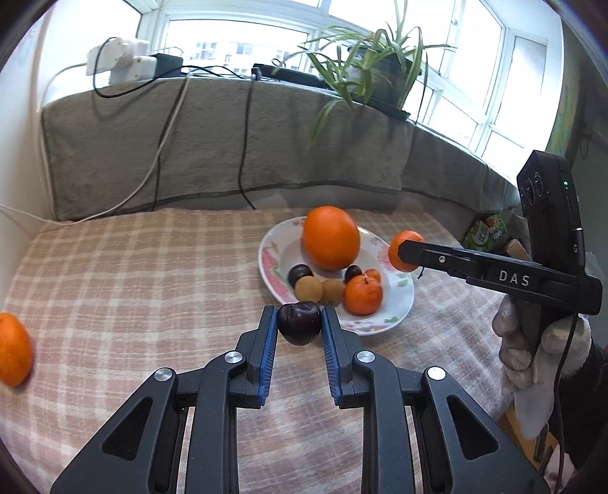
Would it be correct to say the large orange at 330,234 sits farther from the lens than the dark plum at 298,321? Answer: yes
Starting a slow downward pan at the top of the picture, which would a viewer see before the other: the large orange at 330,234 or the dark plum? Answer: the large orange
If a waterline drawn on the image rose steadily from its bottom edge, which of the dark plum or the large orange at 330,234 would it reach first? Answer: the dark plum
